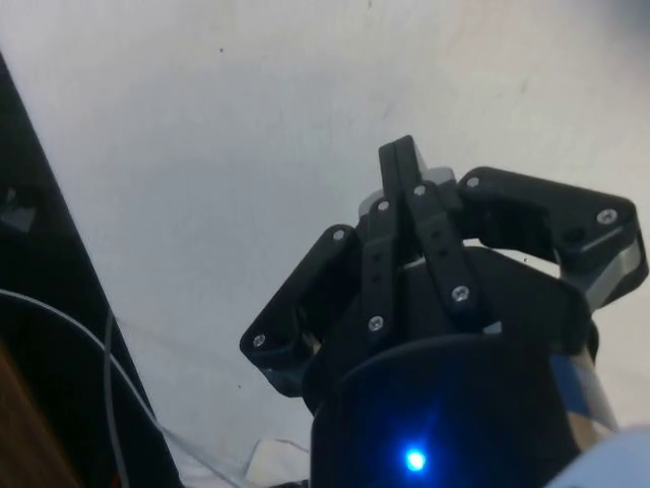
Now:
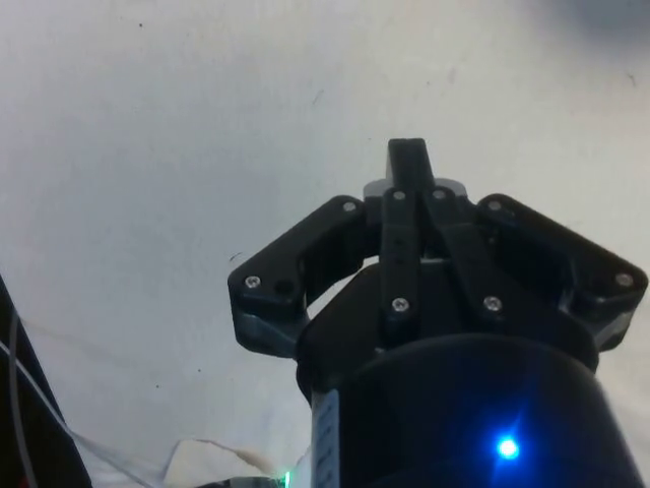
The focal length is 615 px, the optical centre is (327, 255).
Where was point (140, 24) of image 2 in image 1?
[221, 49]
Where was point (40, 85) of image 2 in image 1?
[131, 108]
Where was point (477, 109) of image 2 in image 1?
[551, 118]
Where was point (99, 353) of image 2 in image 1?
[185, 354]
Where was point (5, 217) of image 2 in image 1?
[102, 227]
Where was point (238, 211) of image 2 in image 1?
[312, 222]
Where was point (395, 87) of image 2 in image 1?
[465, 100]
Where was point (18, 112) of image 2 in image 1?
[113, 132]
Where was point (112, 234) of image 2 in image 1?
[196, 243]
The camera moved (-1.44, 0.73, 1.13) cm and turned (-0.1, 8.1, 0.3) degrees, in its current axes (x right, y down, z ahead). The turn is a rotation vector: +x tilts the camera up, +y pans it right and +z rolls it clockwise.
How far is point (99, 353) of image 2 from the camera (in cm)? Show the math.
In image 1: (185, 354)
Lens distortion: small
Corrected for the turn = (185, 354) rotated by (0.1, -8.1, -0.3) degrees = (90, 358)
Shift in x = 90 − 99 = -9 px, too small to triangulate
Depth by eye ≈ 67.7 cm
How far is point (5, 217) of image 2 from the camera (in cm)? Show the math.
In image 1: (102, 227)
Lens distortion: small
Corrected for the turn = (102, 227) rotated by (0.1, -8.1, -0.3) degrees = (-3, 226)
Shift in y = 226 − 217 = 9 px, too small to triangulate
Depth by eye ≈ 56.1 cm
